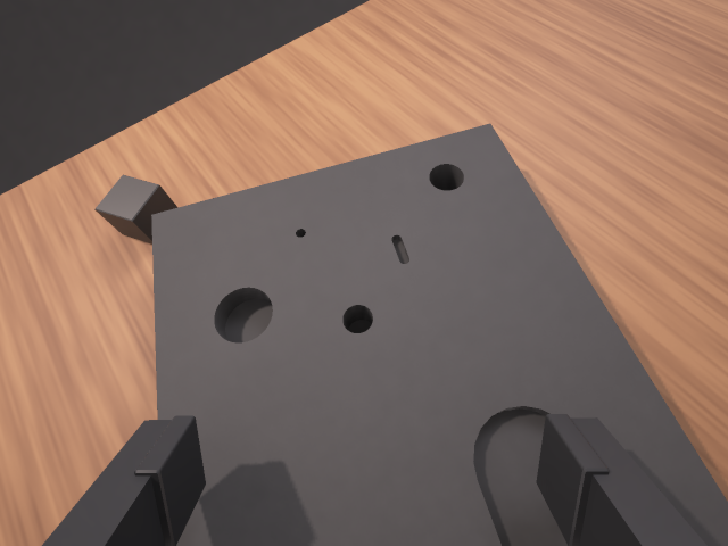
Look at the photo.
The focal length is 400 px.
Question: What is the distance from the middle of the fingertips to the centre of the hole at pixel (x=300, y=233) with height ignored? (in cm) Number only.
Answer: 10

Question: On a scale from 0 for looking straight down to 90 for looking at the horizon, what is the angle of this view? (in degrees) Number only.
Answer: 28

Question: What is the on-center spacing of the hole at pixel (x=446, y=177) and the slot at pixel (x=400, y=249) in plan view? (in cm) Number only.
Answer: 5

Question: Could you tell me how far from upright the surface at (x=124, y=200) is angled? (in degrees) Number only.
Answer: 90

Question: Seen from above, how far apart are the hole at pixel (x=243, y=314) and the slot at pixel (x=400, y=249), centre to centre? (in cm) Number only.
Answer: 7

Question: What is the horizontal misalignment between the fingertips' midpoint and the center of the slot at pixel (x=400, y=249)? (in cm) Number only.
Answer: 8

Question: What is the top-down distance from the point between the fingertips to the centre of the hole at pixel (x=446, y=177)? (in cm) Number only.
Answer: 13

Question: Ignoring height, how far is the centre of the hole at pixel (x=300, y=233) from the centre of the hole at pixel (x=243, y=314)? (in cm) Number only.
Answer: 5

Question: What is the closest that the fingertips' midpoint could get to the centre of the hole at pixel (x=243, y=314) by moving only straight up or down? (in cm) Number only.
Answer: 8

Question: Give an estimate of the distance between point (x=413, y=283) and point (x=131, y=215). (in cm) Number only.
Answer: 15

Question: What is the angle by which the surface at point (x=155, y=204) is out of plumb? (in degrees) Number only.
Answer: 0

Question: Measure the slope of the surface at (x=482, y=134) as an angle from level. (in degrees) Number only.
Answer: 0

